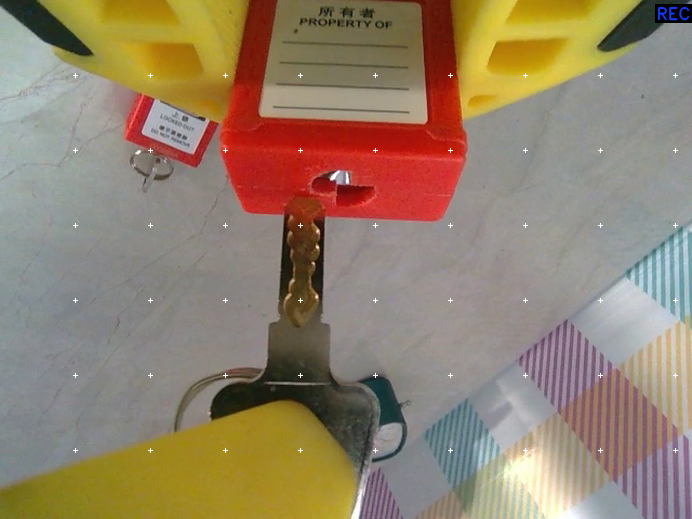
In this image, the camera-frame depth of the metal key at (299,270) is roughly 70 mm.
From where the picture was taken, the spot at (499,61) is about 70 mm away.
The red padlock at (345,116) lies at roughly 64 mm from the camera.
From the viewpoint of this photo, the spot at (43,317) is 279 mm away.
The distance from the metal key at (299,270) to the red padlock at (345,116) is 25 mm.
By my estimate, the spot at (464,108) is 82 mm from the camera.
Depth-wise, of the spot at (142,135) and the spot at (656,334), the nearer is the spot at (142,135).
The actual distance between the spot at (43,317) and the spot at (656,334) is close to 601 mm.
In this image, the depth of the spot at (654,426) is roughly 459 mm.
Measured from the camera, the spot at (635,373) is 489 mm away.
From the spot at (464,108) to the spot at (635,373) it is 535 mm.
